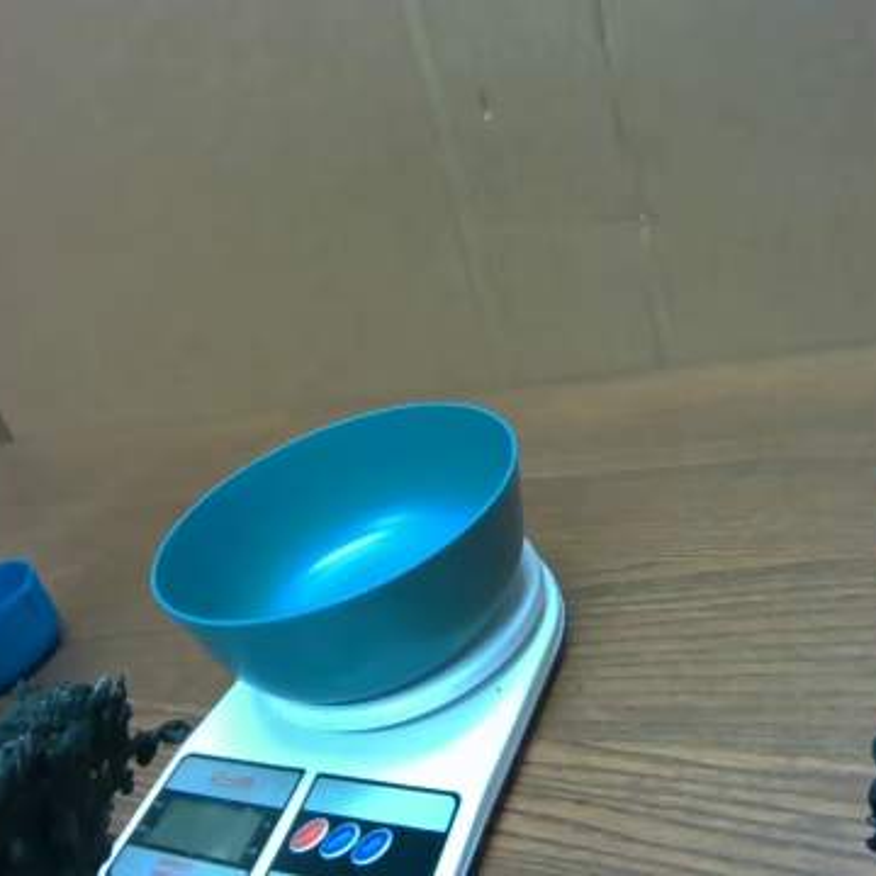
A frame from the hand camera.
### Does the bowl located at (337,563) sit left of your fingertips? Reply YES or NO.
YES

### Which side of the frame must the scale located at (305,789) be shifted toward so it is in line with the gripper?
right

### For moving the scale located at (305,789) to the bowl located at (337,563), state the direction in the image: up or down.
up

